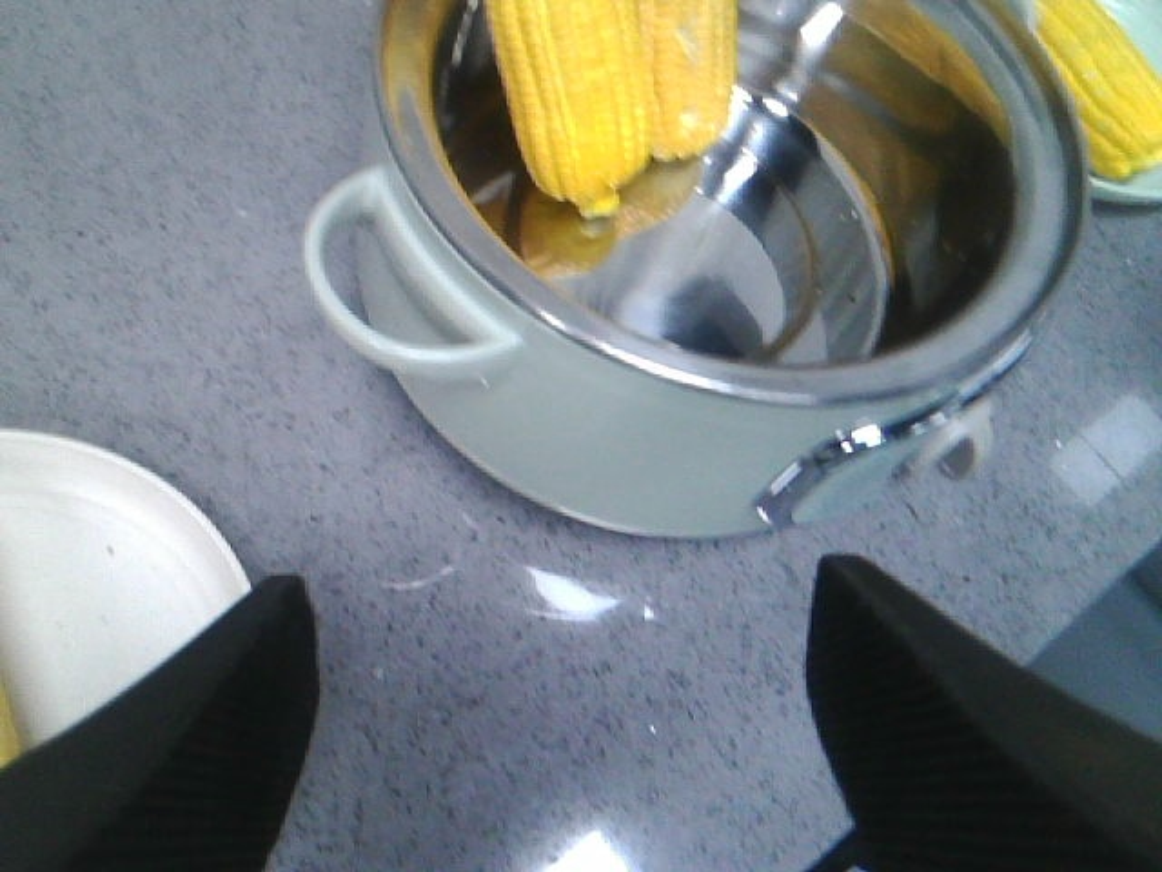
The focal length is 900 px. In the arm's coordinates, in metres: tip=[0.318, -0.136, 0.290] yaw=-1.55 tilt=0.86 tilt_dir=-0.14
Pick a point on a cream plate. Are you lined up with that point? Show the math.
Cream plate: pixel (115, 571)
Going straight down, the gripper lands at: (436, 762)
Gap right in the image ≈ -0.114 m
Gap up in the image ≈ 0.058 m
Image right, in the arm's axes = (cos(yaw), sin(yaw)) = (cos(-1.55), sin(-1.55)) = (0.021, -1.000)
Image up, in the arm's axes = (-sin(yaw), cos(yaw)) = (1.000, 0.021)
Move = gap right × image right + gap up × image up = -0.114 × (0.021, -1.000) + 0.058 × (1.000, 0.021) = (0.056, 0.115) m
Target = tip + move = (0.318, -0.136) + (0.056, 0.115) = (0.374, -0.021) m
Distance to move = √(0.056² + 0.115²) = 0.128 m
Lined up (within 0.02 m)? 0.128 ≥ 0.02, so no
